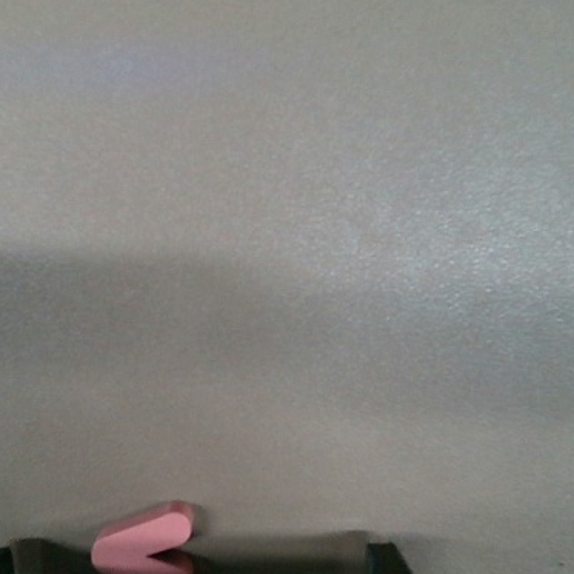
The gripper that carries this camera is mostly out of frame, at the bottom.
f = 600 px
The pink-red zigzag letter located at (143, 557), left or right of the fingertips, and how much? 0.010 m to the left
